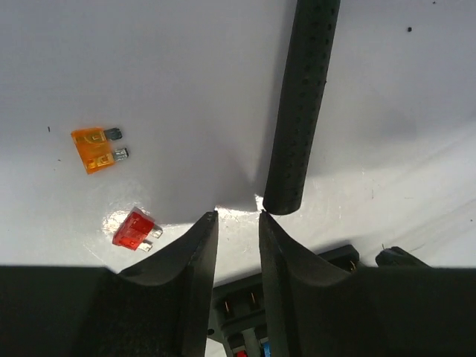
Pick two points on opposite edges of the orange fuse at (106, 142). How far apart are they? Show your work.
True size ≈ 1.9 cm
Endpoints: (79, 153), (121, 136)
Size in pixels = √((121 − 79)² + (153 − 136)²) = 45 px
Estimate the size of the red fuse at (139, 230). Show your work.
True size ≈ 1.9 cm
Endpoints: (128, 247), (149, 217)
Size in pixels = √((149 − 128)² + (247 − 217)²) = 37 px
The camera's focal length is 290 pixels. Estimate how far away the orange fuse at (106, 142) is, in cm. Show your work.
Distance = focal length × true size / size in pixels = 290 × 1.9 / 45 = 12.2 cm
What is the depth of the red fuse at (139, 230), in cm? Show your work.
Distance = focal length × true size / size in pixels = 290 × 1.9 / 37 = 14.9 cm
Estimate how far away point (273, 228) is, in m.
0.116
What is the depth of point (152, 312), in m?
0.051
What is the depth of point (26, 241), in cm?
13.6
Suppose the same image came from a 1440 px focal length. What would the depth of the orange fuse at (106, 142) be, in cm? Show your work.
Distance = focal length × true size / size in pixels = 1440 × 1.9 / 45 = 60.8 cm
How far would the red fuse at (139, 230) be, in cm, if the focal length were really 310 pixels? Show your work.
Distance = focal length × true size / size in pixels = 310 × 1.9 / 37 = 15.9 cm
